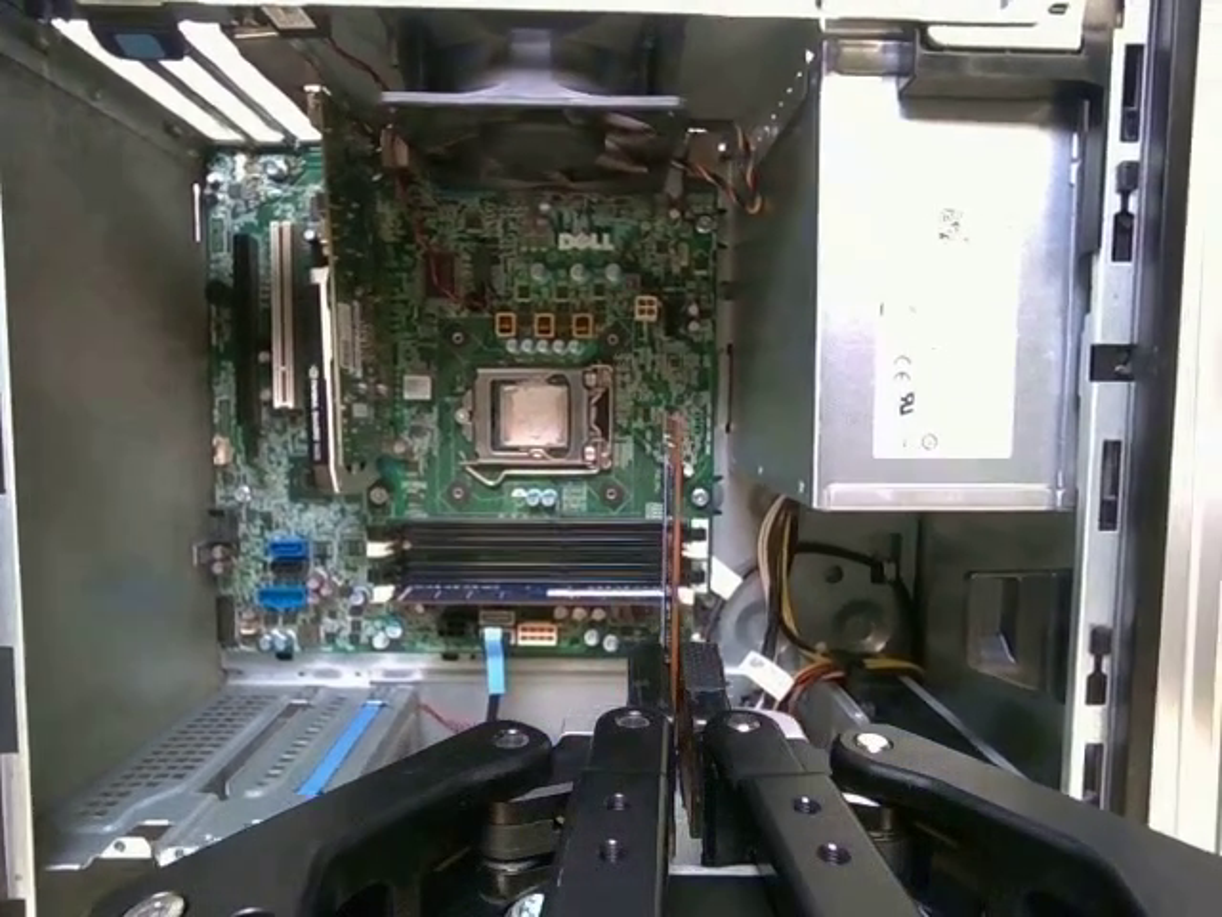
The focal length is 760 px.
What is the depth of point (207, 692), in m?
0.367
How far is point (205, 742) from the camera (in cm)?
31.7
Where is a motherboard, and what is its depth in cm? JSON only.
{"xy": [455, 371], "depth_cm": 36.7}
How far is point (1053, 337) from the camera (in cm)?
22.7
